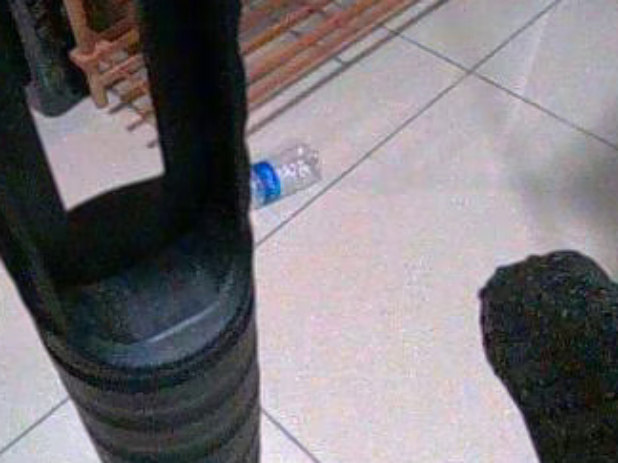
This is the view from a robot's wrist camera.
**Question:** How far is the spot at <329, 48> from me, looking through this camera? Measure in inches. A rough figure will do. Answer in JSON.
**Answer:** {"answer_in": 38}

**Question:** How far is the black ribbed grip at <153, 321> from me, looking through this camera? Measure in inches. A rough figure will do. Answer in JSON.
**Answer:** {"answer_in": 3}

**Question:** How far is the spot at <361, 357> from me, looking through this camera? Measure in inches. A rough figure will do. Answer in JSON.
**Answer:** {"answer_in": 32}

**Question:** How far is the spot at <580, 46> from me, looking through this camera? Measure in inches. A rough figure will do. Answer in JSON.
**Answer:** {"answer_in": 42}

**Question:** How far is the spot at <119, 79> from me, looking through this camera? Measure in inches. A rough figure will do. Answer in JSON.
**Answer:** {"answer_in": 40}

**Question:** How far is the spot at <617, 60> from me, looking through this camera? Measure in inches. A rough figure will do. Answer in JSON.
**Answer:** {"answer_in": 41}

